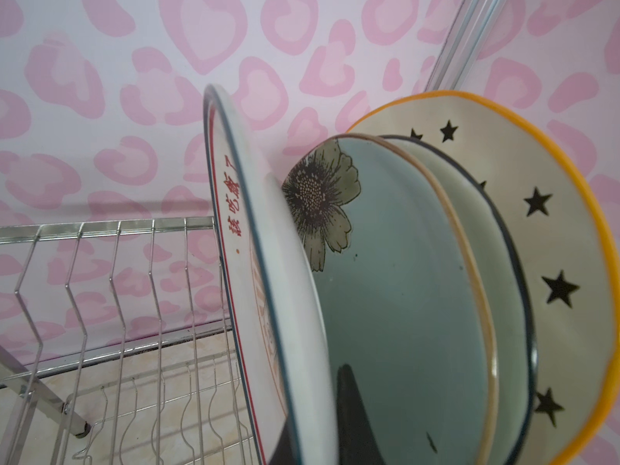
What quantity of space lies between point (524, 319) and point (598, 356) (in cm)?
2.9

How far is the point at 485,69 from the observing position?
0.32 meters

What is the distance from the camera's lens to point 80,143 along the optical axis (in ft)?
0.90

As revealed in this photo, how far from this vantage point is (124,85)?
25.9cm

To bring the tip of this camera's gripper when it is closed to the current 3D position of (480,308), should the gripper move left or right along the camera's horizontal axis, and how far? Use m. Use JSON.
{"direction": "right", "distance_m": 0.048}

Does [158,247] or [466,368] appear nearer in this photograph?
[466,368]

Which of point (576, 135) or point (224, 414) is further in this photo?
point (224, 414)

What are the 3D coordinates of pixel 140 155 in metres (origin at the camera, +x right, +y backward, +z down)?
(-0.188, -0.301, -0.080)

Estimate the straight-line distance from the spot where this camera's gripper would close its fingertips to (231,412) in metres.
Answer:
0.41

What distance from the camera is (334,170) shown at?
0.16 m

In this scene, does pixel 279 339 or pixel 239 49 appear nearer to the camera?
pixel 279 339

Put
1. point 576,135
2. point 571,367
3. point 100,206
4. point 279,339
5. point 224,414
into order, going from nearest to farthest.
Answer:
point 279,339, point 571,367, point 576,135, point 100,206, point 224,414

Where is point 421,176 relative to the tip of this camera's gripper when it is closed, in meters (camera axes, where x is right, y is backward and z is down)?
(0.039, -0.005, -0.071)

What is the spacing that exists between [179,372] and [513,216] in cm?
51.0

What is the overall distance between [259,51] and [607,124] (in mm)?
343

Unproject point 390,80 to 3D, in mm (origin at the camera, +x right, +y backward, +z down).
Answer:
(107, -339, -189)

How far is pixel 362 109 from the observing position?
1.159ft

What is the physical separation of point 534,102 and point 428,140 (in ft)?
0.75

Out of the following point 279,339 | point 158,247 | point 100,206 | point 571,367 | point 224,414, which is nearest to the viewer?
point 279,339

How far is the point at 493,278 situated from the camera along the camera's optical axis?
3.51 inches

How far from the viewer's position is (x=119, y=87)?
258mm

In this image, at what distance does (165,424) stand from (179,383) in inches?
2.17

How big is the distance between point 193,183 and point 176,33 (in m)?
0.15

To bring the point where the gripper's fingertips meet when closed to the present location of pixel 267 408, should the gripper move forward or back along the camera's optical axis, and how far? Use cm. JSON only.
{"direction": "forward", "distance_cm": 7.3}

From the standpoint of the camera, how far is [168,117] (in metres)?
0.29

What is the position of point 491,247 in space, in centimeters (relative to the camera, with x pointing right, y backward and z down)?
(6.7, -9.2, 0.5)

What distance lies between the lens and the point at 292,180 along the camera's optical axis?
20.2 cm
